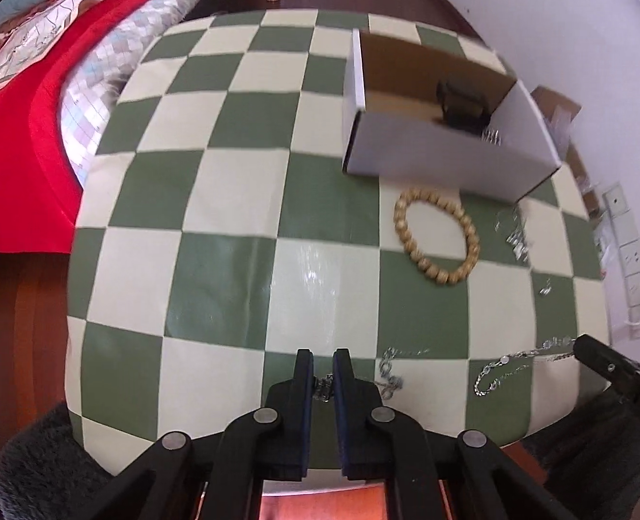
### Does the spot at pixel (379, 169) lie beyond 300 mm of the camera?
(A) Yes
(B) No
(B) No

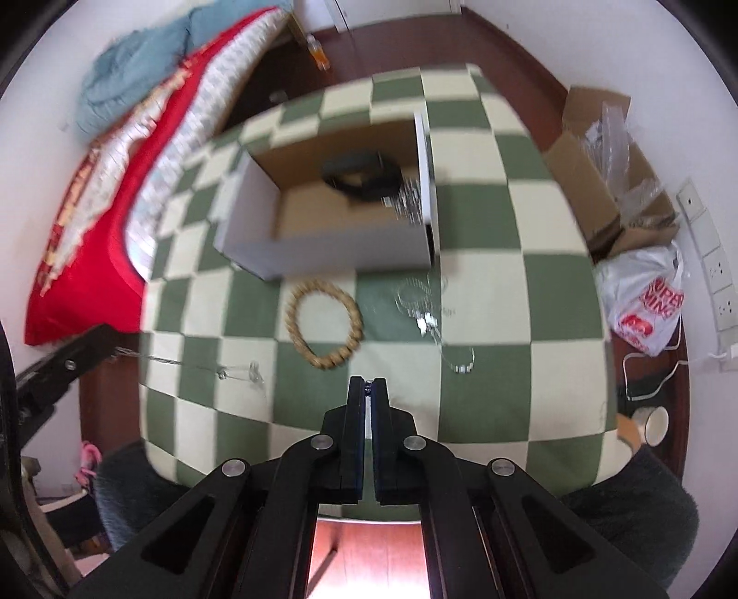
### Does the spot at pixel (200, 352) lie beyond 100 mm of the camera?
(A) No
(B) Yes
(B) Yes

